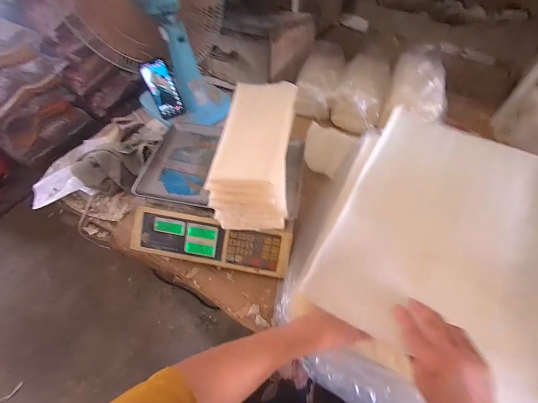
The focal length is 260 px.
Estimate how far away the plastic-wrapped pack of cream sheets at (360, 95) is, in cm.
80.8
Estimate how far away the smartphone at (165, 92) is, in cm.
74.2
